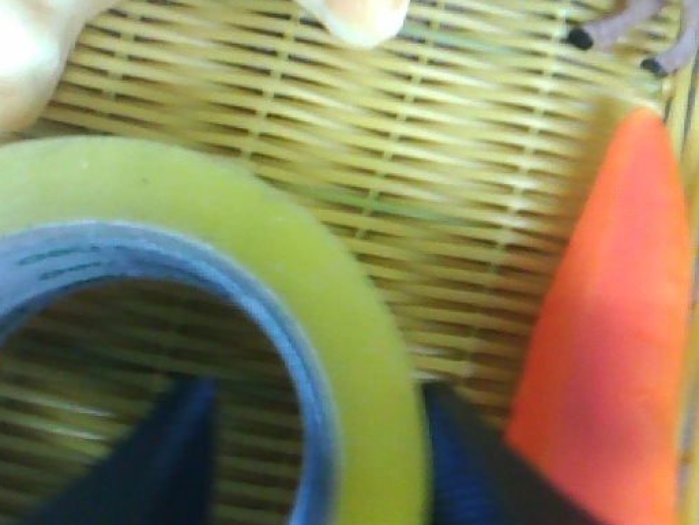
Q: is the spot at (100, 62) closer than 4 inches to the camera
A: no
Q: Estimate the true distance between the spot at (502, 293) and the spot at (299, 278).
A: 3 inches
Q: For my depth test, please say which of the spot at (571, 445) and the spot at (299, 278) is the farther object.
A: the spot at (571, 445)
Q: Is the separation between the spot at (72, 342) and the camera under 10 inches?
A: yes
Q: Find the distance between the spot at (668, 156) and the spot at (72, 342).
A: 6 inches
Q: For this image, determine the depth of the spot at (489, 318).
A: 7 inches
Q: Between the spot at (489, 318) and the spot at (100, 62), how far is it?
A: 5 inches
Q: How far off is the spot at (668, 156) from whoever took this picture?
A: 6 inches
